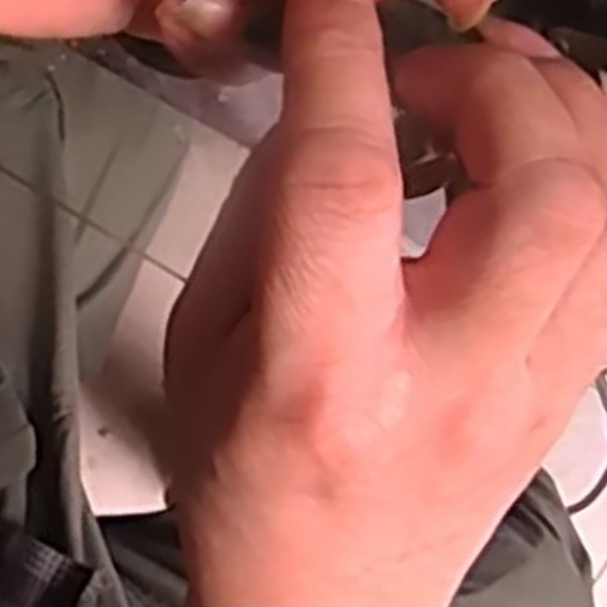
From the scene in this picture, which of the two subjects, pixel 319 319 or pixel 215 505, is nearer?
pixel 319 319

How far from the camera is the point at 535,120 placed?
0.638 feet

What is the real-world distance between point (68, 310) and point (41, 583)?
13.7cm

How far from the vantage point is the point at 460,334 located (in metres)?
0.205

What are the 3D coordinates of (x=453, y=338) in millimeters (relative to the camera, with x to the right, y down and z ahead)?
(28, 6, 206)

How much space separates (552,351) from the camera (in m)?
0.221

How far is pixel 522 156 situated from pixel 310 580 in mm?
105

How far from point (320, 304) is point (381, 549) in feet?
0.205

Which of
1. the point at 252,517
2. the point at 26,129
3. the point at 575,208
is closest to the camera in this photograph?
the point at 575,208

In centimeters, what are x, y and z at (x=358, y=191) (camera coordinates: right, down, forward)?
(1.0, -2.0, 19.6)

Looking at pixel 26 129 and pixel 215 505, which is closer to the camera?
pixel 215 505

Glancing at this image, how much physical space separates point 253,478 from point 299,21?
89 millimetres

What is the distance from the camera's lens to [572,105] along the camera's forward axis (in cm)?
21.5

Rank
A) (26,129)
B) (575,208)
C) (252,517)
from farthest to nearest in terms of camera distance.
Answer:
(26,129) > (252,517) > (575,208)

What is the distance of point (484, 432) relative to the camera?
222 mm

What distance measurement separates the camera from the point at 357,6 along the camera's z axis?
209 mm

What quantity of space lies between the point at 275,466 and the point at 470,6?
102 mm

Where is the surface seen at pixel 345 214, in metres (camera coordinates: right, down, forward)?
(0.008, -0.016, 0.197)

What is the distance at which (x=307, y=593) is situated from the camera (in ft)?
0.809

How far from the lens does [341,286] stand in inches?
7.96

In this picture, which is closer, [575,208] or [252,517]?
[575,208]

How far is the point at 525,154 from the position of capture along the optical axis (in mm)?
191
